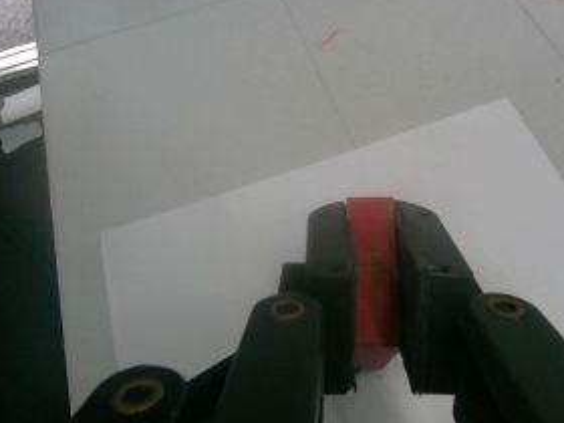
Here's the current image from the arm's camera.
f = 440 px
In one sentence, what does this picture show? A black gripper holds a red block between its jaws above a white sheet of paper on a pale surface.
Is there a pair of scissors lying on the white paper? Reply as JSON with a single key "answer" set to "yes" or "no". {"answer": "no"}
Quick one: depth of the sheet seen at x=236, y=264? The sheet seen at x=236, y=264 sits about 13.9 centimetres away.
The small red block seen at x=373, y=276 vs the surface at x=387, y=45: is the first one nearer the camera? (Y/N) Y.
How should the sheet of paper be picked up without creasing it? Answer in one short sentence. Lift it gently by an edge or corner, keeping it flat.
